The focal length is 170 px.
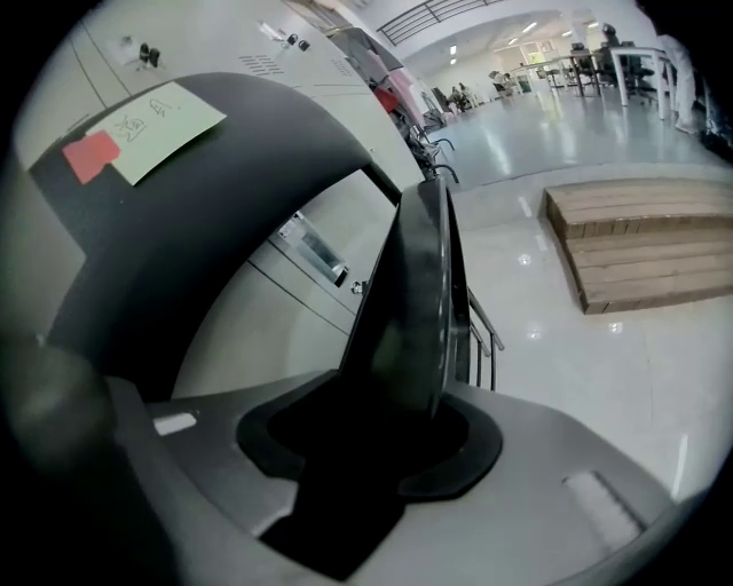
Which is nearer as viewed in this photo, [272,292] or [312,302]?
[272,292]

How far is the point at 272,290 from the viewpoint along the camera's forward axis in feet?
0.53

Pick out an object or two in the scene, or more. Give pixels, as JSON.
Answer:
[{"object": "black seat panel", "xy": [418, 297]}, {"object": "pale paper note", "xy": [173, 120]}, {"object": "red tag", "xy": [91, 156]}]

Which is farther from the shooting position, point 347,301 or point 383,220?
point 383,220

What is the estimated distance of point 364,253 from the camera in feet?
0.89

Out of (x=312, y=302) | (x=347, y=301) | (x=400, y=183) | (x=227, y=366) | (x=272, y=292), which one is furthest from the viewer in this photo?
(x=400, y=183)

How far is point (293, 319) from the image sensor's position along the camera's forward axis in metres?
0.18

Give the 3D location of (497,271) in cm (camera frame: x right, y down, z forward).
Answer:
(67.7, -8.9, 79.6)

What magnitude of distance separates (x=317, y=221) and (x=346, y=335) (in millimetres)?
156

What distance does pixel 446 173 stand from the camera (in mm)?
1010

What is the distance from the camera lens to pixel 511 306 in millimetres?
662

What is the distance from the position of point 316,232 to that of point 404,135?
1069mm

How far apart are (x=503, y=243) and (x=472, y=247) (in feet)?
0.63

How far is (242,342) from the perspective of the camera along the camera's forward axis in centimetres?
13.4

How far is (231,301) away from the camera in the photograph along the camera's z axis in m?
0.13

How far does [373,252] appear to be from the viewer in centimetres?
28.7

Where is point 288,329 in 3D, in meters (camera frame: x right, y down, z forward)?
(-0.087, 0.043, 0.170)

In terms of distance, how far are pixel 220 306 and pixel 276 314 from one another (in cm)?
5.4
